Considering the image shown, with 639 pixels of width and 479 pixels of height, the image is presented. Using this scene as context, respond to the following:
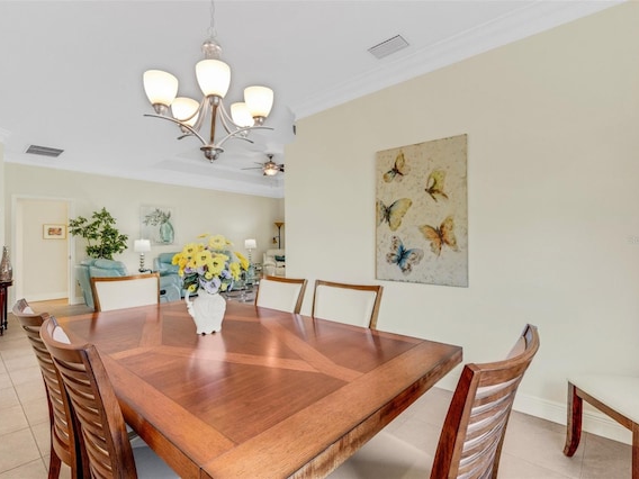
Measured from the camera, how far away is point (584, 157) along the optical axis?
218 centimetres

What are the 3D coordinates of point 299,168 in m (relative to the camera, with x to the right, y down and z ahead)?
(-0.23, -0.80, 3.73)

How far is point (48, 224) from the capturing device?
22.8 ft

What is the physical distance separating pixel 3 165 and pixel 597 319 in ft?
23.6

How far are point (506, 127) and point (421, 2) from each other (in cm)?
104

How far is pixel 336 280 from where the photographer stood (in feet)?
11.1

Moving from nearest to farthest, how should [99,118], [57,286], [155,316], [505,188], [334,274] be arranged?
[155,316] → [505,188] → [334,274] → [99,118] → [57,286]

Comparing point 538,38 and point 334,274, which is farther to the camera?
point 334,274

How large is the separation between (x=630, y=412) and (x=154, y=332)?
7.49ft

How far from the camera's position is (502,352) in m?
2.46

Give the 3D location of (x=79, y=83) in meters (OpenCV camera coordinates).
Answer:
(-2.34, -1.52, 3.15)

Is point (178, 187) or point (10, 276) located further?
point (178, 187)

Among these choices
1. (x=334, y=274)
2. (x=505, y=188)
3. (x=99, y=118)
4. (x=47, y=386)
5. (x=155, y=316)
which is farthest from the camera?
(x=99, y=118)

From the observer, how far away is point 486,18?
7.82 ft

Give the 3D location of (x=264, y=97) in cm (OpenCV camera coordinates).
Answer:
(-37, -95, 222)

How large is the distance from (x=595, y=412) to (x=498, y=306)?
0.80 meters

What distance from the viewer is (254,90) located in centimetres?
220

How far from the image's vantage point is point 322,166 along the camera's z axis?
352 centimetres

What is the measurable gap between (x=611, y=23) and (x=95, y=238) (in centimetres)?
732

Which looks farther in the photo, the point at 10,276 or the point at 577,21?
the point at 10,276

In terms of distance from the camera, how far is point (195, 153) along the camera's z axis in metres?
6.48

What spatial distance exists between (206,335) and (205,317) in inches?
3.6

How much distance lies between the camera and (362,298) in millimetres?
2073
